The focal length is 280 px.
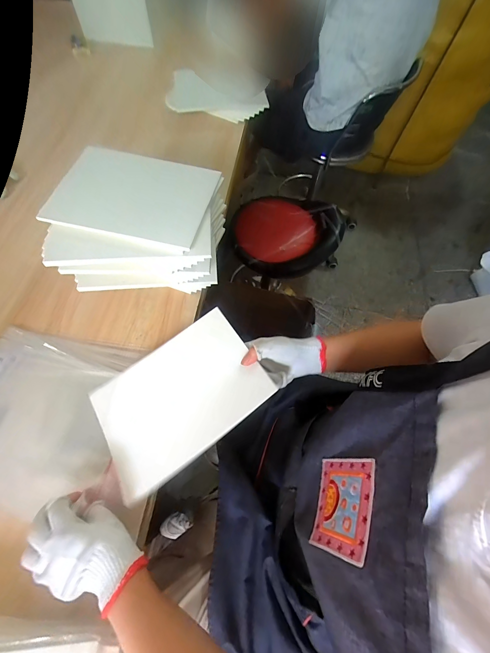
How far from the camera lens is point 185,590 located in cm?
44.7

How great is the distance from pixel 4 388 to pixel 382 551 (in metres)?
0.567

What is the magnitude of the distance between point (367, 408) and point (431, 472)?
0.088 meters

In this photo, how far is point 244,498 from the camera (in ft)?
1.537

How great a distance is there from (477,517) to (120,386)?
0.462m

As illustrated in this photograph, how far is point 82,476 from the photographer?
43.3 cm

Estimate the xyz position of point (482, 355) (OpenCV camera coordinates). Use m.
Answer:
(0.179, 0.022, 0.214)

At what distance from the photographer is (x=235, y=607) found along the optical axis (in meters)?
0.405

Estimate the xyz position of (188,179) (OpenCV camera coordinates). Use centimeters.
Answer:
(-10.8, -28.0, 54.1)

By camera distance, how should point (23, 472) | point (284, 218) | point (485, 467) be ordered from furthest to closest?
point (284, 218), point (23, 472), point (485, 467)

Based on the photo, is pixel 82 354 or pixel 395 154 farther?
pixel 395 154

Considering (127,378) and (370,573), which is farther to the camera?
(127,378)

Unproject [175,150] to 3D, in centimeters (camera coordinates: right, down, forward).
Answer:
(-22.5, -56.8, 91.3)

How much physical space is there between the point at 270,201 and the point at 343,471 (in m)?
0.963

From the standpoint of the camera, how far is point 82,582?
1.059 ft

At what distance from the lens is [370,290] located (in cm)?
173.9

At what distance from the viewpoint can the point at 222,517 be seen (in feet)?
1.612

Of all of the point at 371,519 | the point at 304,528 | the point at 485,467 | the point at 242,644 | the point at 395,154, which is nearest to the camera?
the point at 485,467

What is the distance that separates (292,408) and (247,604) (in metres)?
0.290

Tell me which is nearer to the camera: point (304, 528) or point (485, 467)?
point (485, 467)

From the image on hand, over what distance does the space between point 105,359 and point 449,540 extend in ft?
1.651

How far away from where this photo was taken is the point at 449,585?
0.543 feet

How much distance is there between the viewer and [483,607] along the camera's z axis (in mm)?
147
